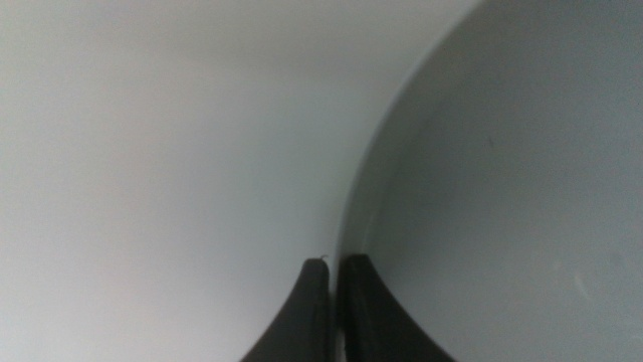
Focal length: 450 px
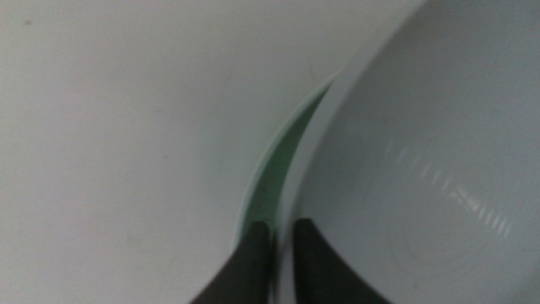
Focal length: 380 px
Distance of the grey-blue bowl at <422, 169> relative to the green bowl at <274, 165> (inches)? Around 2.5 inches.
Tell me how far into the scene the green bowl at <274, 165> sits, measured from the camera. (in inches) Around 6.6 inches.
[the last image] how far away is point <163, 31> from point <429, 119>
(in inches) Around 4.4 inches.
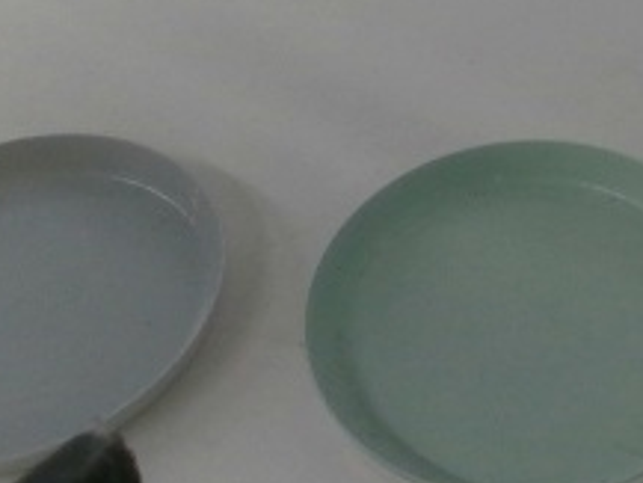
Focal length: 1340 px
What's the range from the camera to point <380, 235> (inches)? Around 23.5 inches.
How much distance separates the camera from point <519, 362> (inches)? Around 21.7 inches.
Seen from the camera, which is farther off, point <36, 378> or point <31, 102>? Point <31, 102>.
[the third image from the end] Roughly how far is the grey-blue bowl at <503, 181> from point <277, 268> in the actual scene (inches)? Around 2.5 inches.
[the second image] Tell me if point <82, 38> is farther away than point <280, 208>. No.
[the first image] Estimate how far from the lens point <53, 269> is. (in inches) Around 4.7 inches.
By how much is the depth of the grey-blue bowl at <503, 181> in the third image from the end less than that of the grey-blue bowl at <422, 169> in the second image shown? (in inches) 1.9 inches.
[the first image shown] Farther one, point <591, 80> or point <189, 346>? Point <189, 346>.
